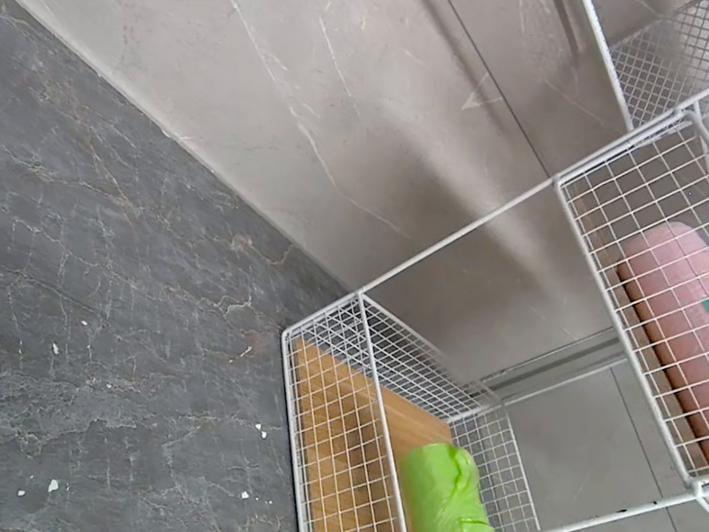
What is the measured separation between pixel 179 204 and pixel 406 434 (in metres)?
0.317

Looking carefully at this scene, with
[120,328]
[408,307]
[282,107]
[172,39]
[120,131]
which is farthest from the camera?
[408,307]

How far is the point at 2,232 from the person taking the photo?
0.961 ft

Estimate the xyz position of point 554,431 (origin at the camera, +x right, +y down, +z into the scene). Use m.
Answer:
(0.278, 0.223, 0.826)

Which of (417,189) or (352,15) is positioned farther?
(417,189)

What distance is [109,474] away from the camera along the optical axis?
280mm

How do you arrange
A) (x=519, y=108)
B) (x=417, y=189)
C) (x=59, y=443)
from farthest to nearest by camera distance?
(x=417, y=189)
(x=519, y=108)
(x=59, y=443)

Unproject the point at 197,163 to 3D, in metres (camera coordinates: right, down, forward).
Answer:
(-0.138, -0.081, 0.489)

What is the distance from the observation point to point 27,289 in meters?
0.289

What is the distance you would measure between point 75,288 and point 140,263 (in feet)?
0.203

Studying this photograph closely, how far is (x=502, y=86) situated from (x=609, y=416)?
0.481m

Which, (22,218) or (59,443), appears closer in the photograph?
(59,443)

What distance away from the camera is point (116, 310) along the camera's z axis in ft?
1.106

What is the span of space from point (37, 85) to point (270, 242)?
0.770 feet

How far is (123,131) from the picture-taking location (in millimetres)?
425

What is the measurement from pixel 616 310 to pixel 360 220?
0.316m

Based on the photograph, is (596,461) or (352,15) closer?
(352,15)

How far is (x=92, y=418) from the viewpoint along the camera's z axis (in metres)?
0.287

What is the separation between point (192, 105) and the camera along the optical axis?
1.610ft

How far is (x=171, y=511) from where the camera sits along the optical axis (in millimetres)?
304

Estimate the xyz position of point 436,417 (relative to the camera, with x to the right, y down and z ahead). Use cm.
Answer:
(9.3, 16.9, 67.2)

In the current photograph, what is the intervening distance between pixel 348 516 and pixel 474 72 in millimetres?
359

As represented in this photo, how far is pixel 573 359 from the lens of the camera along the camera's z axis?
84.4 centimetres
